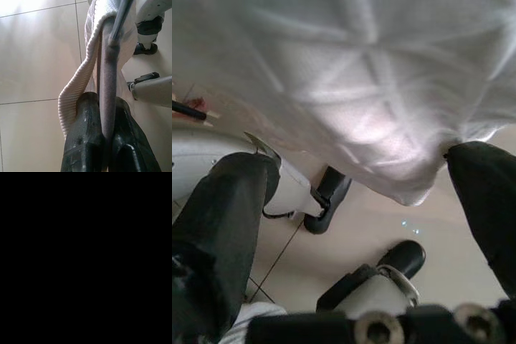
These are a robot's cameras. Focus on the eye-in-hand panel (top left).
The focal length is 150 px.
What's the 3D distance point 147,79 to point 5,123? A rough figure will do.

approx 87 cm

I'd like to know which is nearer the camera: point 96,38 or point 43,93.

Point 96,38, by the look of it.

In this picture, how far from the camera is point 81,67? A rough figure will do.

Point 81,67 sits about 8 cm away.

